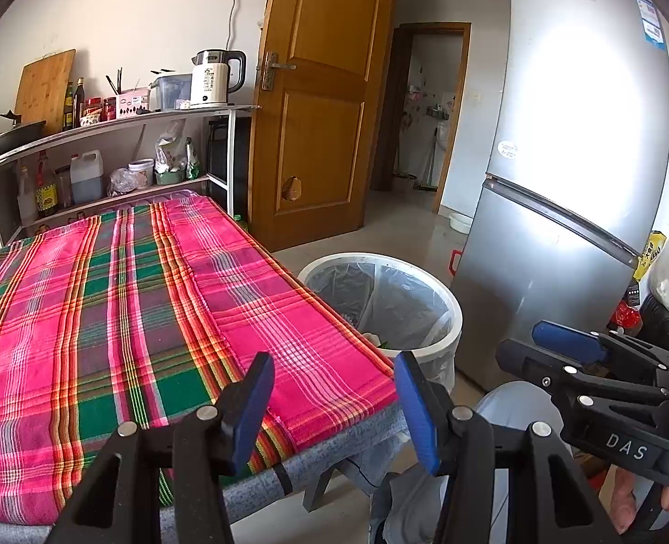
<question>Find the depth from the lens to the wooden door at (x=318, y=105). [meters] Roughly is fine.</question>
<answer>1.20 m</answer>
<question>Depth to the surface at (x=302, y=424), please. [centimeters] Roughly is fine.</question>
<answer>16 cm</answer>
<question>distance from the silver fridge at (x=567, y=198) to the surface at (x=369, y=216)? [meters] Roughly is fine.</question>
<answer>1.70 m</answer>
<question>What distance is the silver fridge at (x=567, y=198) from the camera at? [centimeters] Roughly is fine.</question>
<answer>49 cm</answer>
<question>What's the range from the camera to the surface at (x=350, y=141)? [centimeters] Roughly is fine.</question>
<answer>145 cm</answer>
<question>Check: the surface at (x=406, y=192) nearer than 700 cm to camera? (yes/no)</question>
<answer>Yes</answer>
